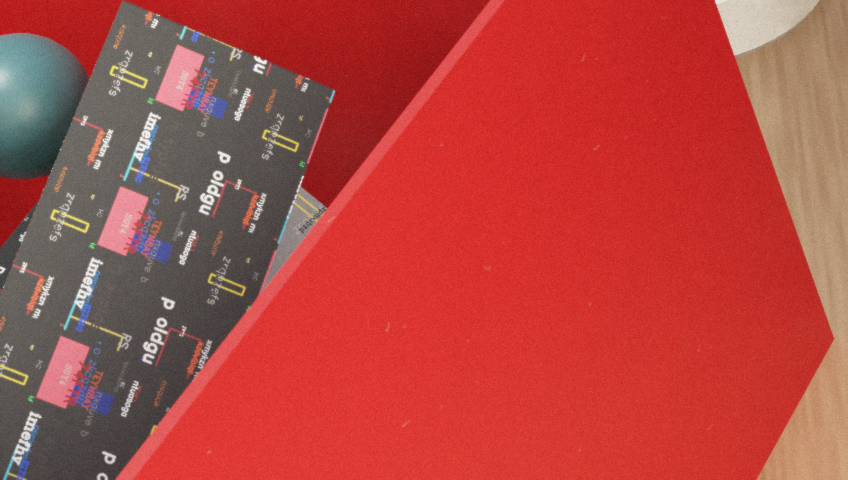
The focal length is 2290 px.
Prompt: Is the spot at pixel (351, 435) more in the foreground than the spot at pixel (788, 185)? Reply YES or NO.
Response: YES.

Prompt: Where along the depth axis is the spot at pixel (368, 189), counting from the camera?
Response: Measured from the camera, the spot at pixel (368, 189) is 601 mm away.

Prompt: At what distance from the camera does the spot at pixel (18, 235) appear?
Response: The spot at pixel (18, 235) lies at roughly 806 mm from the camera.

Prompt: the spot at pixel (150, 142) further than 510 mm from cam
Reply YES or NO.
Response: YES.

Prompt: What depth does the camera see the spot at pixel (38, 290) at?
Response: In camera coordinates, the spot at pixel (38, 290) has a depth of 676 mm.

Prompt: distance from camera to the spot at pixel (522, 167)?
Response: In this image, the depth of the spot at pixel (522, 167) is roughly 658 mm.

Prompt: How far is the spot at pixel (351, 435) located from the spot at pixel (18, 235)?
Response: From the spot at pixel (351, 435) to the spot at pixel (18, 235) it is 245 mm.

